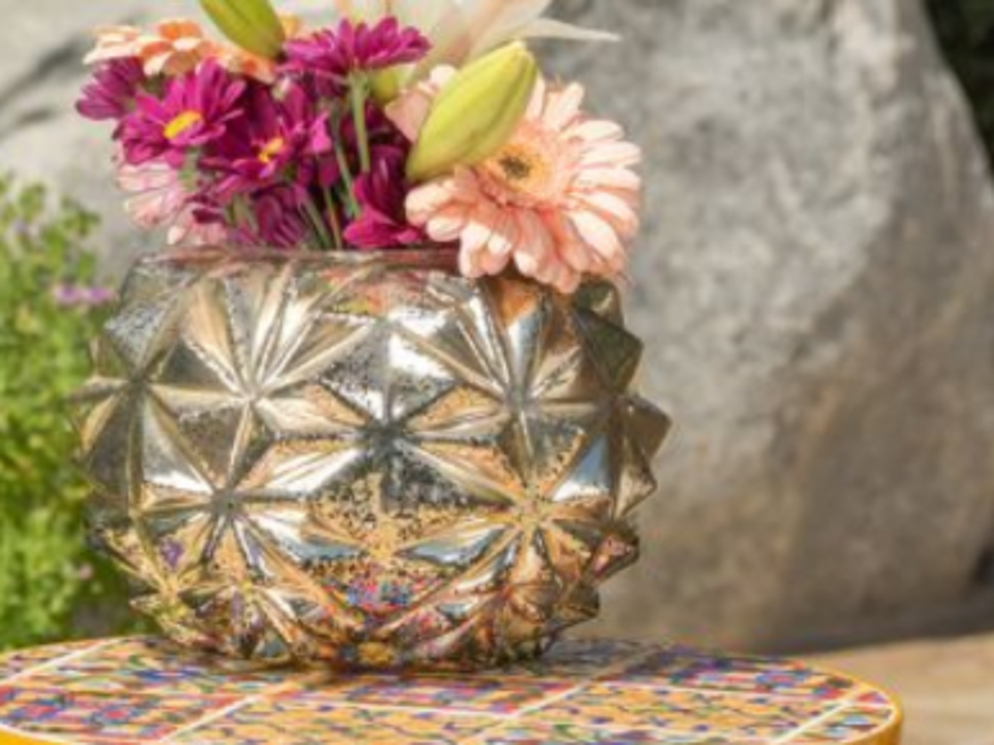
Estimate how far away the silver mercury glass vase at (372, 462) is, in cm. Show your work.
Endpoints: (79, 451), (660, 451)
Physical span ≈ 30.7 cm
Span in the image = 660 - 79 = 581 px
Focal length ≈ 7420 px
Depth = focal length * physical span / span in the image = 7420 * 30.7 / 581 = 392.1 cm
